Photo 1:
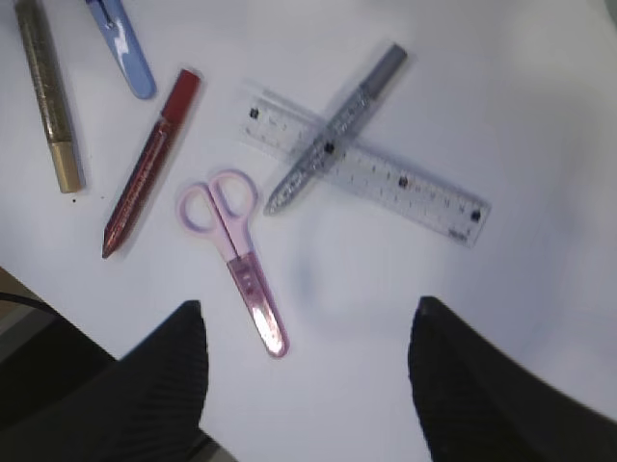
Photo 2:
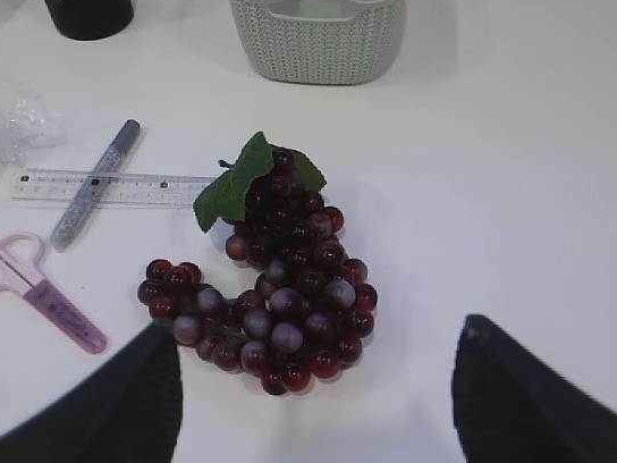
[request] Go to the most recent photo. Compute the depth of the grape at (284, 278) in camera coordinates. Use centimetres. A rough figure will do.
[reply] Maybe 35 cm.
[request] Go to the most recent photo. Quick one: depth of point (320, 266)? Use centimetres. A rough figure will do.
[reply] That's 34 cm.
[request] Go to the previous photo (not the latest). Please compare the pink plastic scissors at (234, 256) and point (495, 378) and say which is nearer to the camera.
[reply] I'd say point (495, 378).
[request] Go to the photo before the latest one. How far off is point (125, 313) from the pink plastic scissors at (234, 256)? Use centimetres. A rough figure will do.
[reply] About 9 cm apart.
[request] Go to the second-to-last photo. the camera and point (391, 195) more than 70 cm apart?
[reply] no
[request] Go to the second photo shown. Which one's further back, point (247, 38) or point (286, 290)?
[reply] Point (247, 38), I'd say.
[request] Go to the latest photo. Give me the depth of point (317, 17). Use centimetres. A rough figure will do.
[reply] I'd say 45 cm.
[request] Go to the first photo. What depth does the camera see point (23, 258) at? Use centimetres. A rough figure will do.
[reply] Maybe 33 cm.
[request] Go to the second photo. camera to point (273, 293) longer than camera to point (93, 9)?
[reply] no
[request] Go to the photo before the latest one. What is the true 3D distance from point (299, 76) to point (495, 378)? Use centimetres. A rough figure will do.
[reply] It comes to 26 cm.
